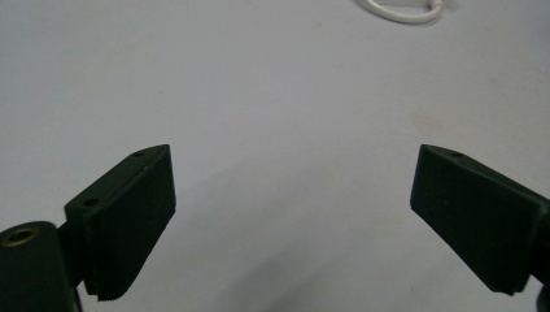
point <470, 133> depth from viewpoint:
193 mm
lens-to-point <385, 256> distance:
141 mm
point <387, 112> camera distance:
202 mm
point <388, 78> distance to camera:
224 mm
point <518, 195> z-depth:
65 mm
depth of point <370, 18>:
280 mm
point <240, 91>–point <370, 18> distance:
166 mm
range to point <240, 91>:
209 mm
